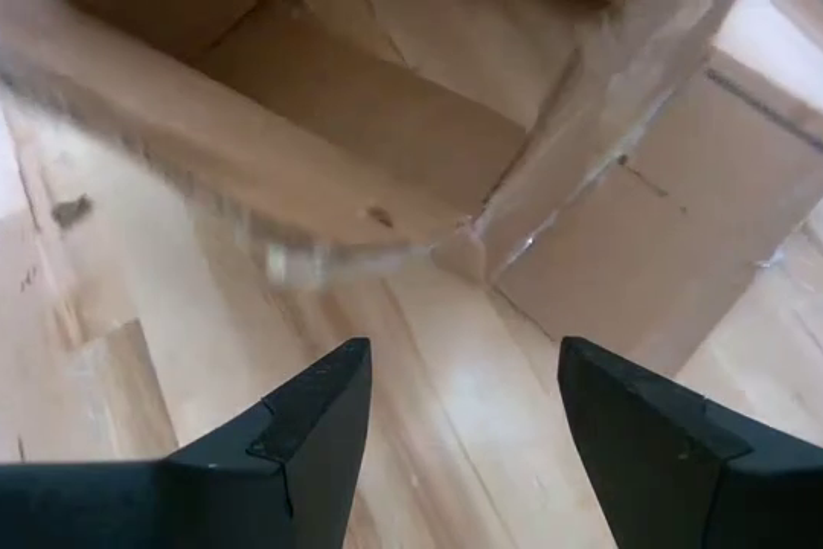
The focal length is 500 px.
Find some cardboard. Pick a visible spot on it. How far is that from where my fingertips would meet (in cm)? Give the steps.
Where the fingertips would meet: pixel (470, 362), depth: about 10.9 cm
Cardboard: pixel (636, 272), depth: about 27.7 cm
Forward = object depth - fingertip depth = 27.7 - 10.9 = 16.8 cm
Right of the fingertips: about 10.9 cm
Down from the fingertips: about -2.1 cm
Straight-line distance = sqrt(forward^2 + right^2 + down^2) = sqrt(16.8^2 + 10.9^2 + (-2.1)^2) = 20.1 cm
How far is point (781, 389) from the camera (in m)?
0.25
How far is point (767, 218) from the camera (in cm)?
28.6
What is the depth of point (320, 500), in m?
0.07
